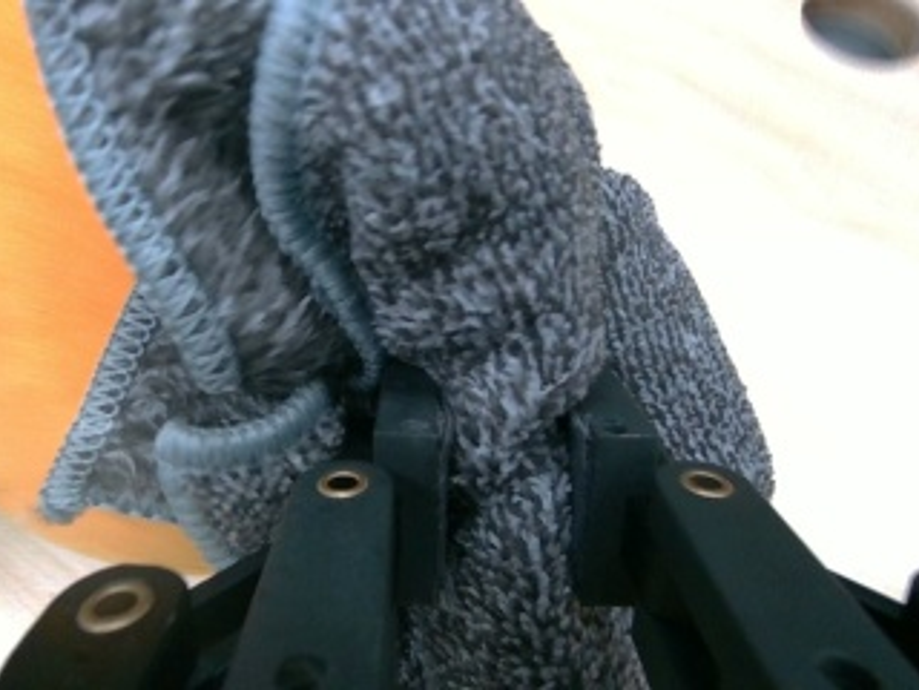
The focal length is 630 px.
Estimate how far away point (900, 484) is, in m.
0.165
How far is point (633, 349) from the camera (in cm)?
9.4
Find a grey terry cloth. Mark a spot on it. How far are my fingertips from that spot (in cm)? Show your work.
Where the fingertips would meet: pixel (481, 381), depth ≈ 11.2 cm
Grey terry cloth: pixel (363, 208), depth ≈ 7.1 cm
Forward = object depth − fingertip depth = 7.1 − 11.2 = -4.1 cm
Right of the fingertips ≈ -1.7 cm
Down from the fingertips ≈ -2.2 cm
Distance = √(forward² + right² + down²) = √((-4.1)² + (-1.7)² + (-2.2)²) = 5.0 cm
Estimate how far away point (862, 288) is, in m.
0.189
